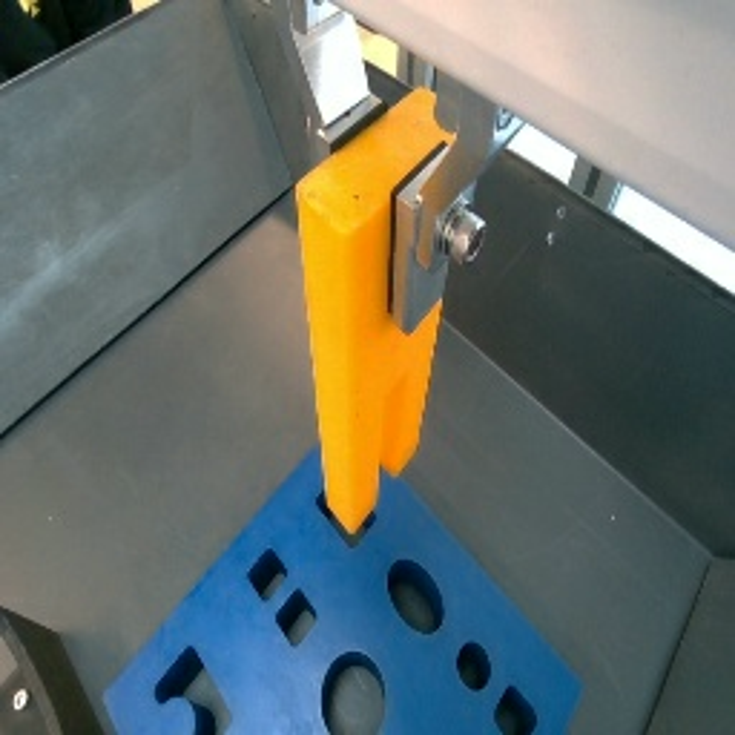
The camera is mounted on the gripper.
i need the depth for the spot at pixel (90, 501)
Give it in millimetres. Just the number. 410
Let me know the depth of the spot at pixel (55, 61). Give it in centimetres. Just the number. 46.1
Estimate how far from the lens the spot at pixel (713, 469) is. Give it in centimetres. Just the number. 35.1
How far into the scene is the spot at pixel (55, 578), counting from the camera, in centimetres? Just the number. 38.1
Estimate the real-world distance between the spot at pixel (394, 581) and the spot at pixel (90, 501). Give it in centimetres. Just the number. 28.3
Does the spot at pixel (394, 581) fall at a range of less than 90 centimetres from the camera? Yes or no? yes
